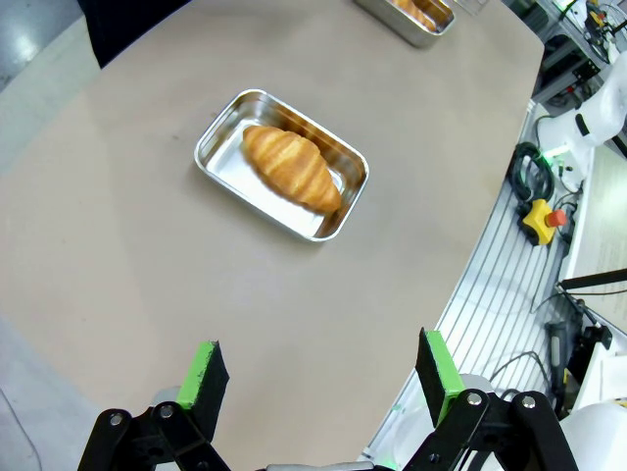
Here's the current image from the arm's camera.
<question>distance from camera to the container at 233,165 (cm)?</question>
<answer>42.7</answer>
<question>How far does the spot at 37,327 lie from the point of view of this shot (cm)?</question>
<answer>32.3</answer>
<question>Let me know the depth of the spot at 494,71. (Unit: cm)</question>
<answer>62.5</answer>
